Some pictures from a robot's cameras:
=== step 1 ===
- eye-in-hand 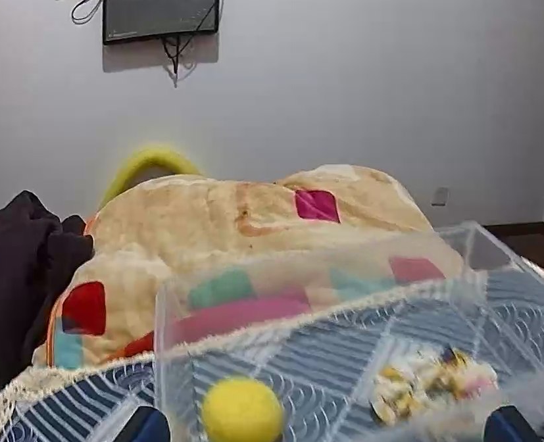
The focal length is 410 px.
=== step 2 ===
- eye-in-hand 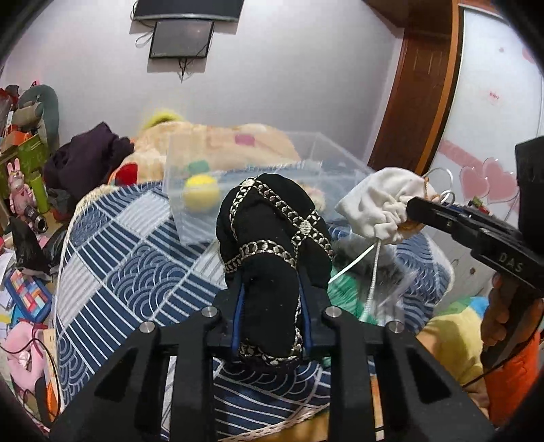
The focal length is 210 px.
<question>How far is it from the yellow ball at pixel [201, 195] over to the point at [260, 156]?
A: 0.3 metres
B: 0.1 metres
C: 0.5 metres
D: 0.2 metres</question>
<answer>D</answer>
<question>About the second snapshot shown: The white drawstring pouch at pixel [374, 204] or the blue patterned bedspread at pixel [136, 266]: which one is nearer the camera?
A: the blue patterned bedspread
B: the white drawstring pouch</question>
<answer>B</answer>
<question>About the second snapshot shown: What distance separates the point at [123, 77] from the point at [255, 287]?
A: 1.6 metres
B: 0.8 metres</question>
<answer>A</answer>
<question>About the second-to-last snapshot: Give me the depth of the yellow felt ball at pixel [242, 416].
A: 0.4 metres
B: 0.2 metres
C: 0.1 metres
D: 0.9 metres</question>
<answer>B</answer>
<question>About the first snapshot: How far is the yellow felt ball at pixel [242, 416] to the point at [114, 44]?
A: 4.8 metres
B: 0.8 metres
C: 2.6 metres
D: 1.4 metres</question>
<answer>D</answer>
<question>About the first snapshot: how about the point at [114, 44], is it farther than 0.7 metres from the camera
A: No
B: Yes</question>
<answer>B</answer>
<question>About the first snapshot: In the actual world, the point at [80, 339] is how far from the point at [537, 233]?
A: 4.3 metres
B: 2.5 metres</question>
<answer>B</answer>
